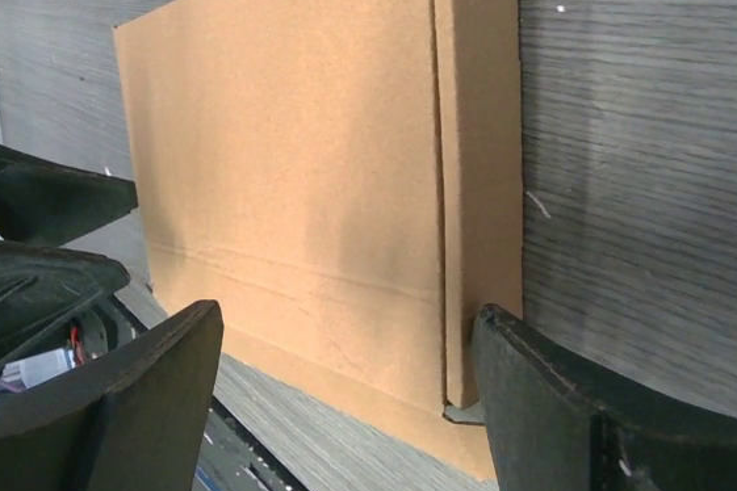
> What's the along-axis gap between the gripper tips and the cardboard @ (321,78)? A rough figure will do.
2 in
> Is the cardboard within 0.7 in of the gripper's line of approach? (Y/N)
N
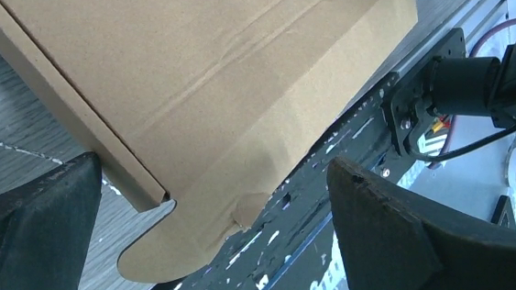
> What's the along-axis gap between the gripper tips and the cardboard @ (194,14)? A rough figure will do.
2 in
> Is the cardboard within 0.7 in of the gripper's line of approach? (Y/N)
N
